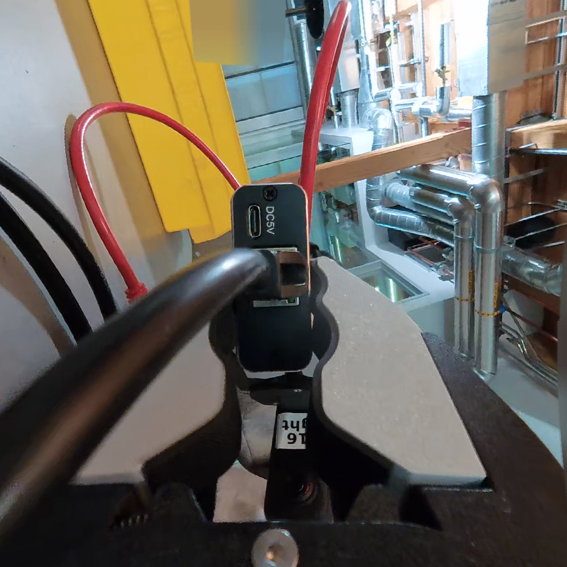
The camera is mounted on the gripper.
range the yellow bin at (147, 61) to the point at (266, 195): 0.348 m
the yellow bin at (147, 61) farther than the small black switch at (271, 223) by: 0.266 m
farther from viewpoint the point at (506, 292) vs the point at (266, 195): The point at (506, 292)
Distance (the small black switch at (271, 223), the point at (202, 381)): 0.048 m
